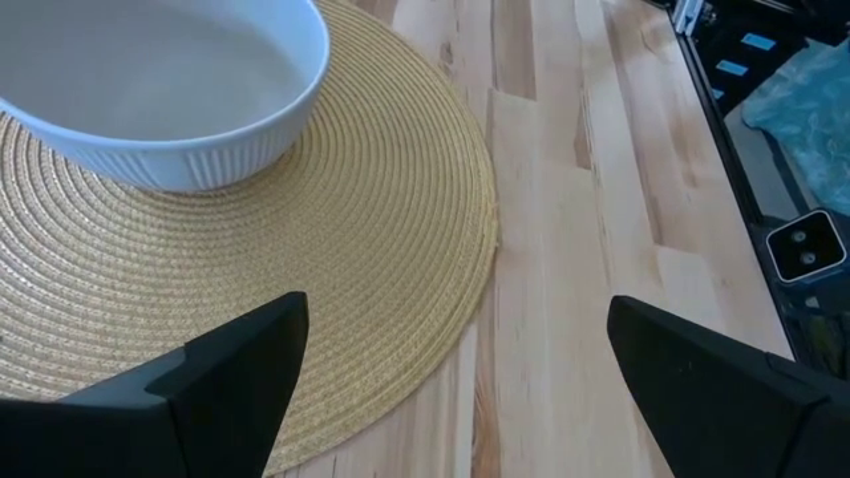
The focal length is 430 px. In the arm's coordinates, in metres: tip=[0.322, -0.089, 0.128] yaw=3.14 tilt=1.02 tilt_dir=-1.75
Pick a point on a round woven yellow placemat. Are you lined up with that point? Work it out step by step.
Round woven yellow placemat: at (359, 226)
Where the gripper would land if lowered vertically: (379, 433)
Error right in the image ≈ -0.022 m
Error up in the image ≈ 0.112 m
Image right, in the arm's axes = (cos(yaw), sin(yaw)) = (cos(3.14), sin(3.14)) = (-1.000, 0.002)
Image up, in the arm's axes = (-sin(yaw), cos(yaw)) = (-0.002, -1.000)
Move = error right · image right + error up · image up = -0.022 · (-1.000, 0.002) + 0.112 · (-0.002, -1.000) = (0.022, -0.112) m
Goal = tip + move = (0.322, -0.089) + (0.022, -0.112) = (0.344, -0.201) m
Length of the move = √(0.022² + (-0.112)²) = 0.114 m
Lined up (within 0.02 m)? 0.114 ≥ 0.02, so no
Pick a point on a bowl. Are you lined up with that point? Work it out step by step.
Bowl: at (161, 86)
Where the gripper would land if lowered vertically: (379, 433)
Error right in the image ≈ -0.152 m
Error up in the image ≈ 0.182 m
Image right, in the arm's axes = (cos(yaw), sin(yaw)) = (cos(3.14), sin(3.14)) = (-1.000, 0.002)
Image up, in the arm's axes = (-sin(yaw), cos(yaw)) = (-0.002, -1.000)
Move = error right · image right + error up · image up = -0.152 · (-1.000, 0.002) + 0.182 · (-0.002, -1.000) = (0.152, -0.182) m
Goal = tip + move = (0.322, -0.089) + (0.152, -0.182) = (0.474, -0.271) m
Length of the move = √(0.152² + (-0.182)²) = 0.237 m
Lined up (within 0.02 m)? 0.237 ≥ 0.02, so no
